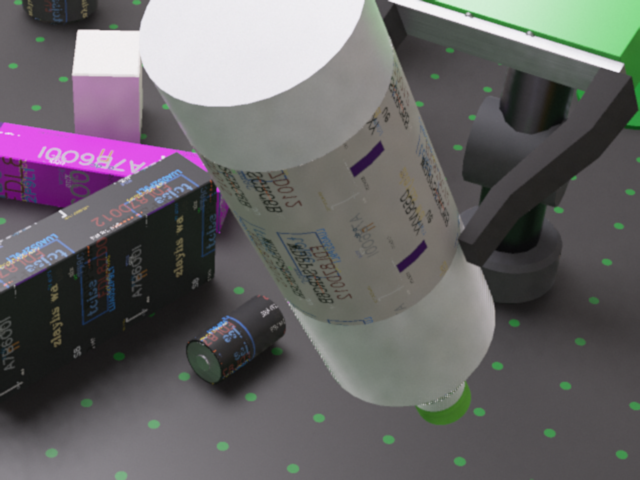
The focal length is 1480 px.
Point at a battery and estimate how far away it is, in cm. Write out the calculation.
Pixel: (235, 339)
Edges: (193, 369), (278, 308)
Apparent size = sqrt((278 - 193)**2 + (369 - 308)**2) = 105 px
Physical size ~ 6.8 cm
Distance from the camera = focal length * physical size / apparent size = 1480 * 6.8 / 105 = 95.8 cm
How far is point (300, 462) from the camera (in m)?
0.91
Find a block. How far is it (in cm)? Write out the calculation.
Pixel: (108, 85)
Edges: (107, 31), (107, 138)
Apparent size = 138 - 31 = 107 px
Physical size ~ 8.4 cm
Distance from the camera = focal length * physical size / apparent size = 1480 * 8.4 / 107 = 116.2 cm
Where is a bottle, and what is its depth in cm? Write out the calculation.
Pixel: (331, 186)
Edges: (251, 242), (427, 135)
Apparent size = sqrt((427 - 251)**2 + (242 - 135)**2) = 206 px
Physical size ~ 8.5 cm
Distance from the camera = focal length * physical size / apparent size = 1480 * 8.5 / 206 = 61.1 cm
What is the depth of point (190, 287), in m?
1.02
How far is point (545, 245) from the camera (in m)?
1.03
